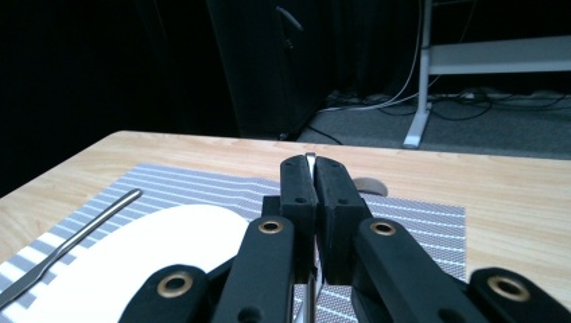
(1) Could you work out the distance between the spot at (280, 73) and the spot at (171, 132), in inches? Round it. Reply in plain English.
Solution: The distance of the spot at (280, 73) from the spot at (171, 132) is about 26 in.
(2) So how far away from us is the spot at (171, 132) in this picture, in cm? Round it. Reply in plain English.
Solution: In camera coordinates, the spot at (171, 132) has a depth of 154 cm.
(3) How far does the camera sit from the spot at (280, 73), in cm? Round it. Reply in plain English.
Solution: The estimated depth of the spot at (280, 73) from the camera is 142 cm.
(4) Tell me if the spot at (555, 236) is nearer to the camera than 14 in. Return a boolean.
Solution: true
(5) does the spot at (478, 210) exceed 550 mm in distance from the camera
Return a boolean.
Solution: false
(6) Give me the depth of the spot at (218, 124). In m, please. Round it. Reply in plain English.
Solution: In camera coordinates, the spot at (218, 124) has a depth of 1.51 m.
